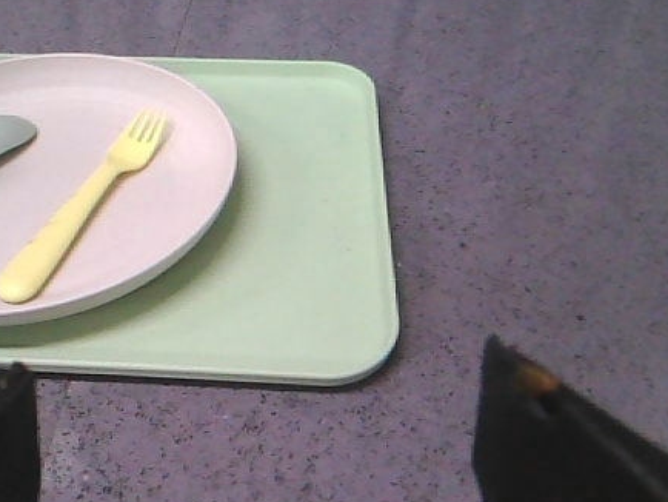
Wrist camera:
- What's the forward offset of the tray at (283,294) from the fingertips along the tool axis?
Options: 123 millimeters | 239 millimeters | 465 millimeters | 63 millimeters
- 239 millimeters
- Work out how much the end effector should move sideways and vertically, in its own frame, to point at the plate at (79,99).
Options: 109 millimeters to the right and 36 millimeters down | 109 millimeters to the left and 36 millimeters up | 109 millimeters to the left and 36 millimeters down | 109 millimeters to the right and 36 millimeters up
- 109 millimeters to the left and 36 millimeters down
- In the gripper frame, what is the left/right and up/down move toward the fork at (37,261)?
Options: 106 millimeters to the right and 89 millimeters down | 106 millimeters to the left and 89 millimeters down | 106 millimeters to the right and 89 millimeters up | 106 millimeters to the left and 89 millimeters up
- 106 millimeters to the left and 89 millimeters down
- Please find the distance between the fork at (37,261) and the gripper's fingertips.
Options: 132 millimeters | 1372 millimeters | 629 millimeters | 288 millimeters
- 288 millimeters
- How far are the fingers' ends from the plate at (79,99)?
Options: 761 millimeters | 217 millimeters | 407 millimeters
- 407 millimeters
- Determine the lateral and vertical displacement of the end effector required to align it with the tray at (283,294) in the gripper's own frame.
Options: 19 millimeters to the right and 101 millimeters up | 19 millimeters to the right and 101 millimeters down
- 19 millimeters to the right and 101 millimeters down
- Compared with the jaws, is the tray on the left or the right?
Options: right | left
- right
